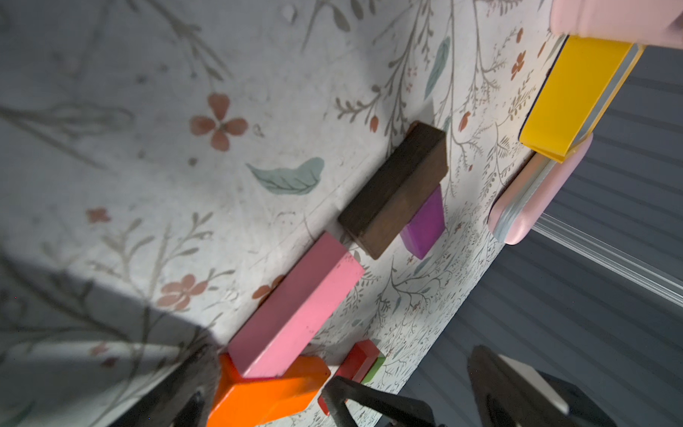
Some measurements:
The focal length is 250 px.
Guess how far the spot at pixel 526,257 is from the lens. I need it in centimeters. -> 70.5
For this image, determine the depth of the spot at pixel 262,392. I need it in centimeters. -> 11.2
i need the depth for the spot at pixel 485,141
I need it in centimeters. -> 19.5
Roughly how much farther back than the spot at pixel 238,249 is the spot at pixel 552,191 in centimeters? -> 22.8
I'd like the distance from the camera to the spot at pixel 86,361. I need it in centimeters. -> 6.9
